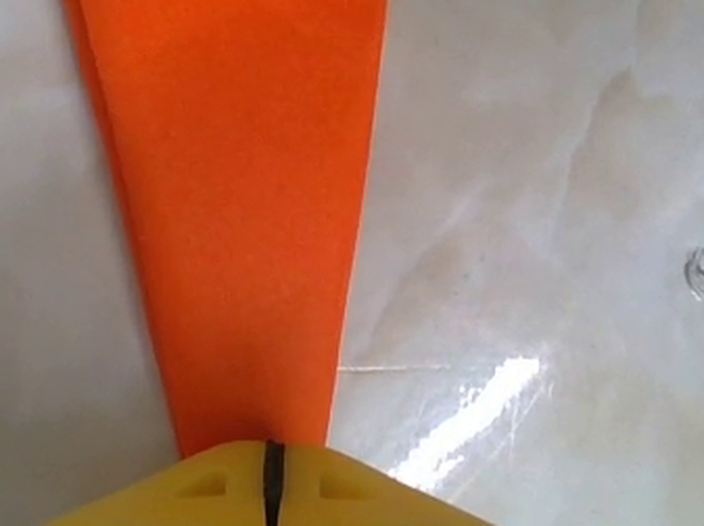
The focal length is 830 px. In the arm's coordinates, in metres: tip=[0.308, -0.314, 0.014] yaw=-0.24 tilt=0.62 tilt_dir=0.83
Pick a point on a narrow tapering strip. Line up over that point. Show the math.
Narrow tapering strip: pixel (239, 145)
Where the gripper would land: (265, 484)
Gap right in the picture ≈ -0.004 m
Gap up in the picture ≈ 0.039 m
Picture right, in the arm's axes = (cos(yaw), sin(yaw)) = (cos(-0.24), sin(-0.24)) = (0.971, -0.238)
Picture up, in the arm's axes = (-sin(yaw), cos(yaw)) = (0.238, 0.971)
Move = gap right × picture right + gap up × picture up = -0.004 × (0.971, -0.238) + 0.039 × (0.238, 0.971) = (0.005, 0.039) m
Target = tip + move = (0.308, -0.314) + (0.005, 0.039) = (0.313, -0.275) m
Length of the move = √(0.005² + 0.039²) = 0.039 m
Lined up to begin with (within 0.02 m)? 0.039 ≥ 0.02, so no
